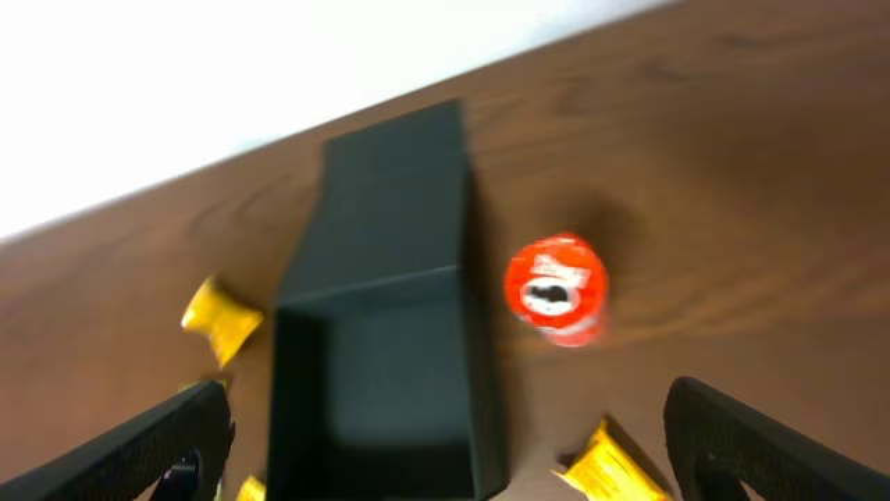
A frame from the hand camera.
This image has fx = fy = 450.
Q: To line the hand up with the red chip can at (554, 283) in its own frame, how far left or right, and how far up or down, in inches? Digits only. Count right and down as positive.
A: 3.2, 3.6
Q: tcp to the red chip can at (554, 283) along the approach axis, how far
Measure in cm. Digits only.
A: 22.3
